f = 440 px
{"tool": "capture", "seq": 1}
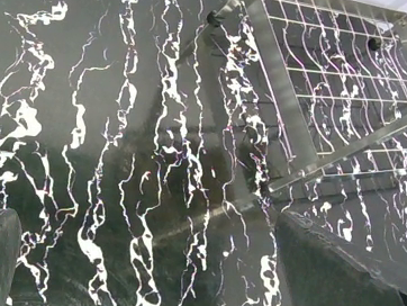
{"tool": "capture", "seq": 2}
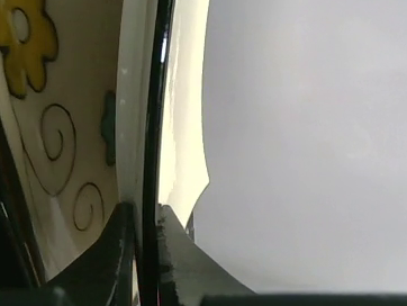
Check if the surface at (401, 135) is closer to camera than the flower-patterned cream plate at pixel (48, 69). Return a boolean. False
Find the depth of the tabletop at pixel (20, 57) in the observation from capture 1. 442 mm.
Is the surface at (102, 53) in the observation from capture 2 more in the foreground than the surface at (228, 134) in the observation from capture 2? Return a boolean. True
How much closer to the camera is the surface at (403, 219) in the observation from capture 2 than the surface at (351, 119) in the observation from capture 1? 345 mm.
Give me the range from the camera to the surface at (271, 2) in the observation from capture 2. 354 mm.
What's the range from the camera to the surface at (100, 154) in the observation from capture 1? 452 mm.
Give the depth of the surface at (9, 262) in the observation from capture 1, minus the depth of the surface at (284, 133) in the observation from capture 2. -258 mm.
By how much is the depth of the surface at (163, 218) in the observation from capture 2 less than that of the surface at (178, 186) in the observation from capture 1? 364 mm.
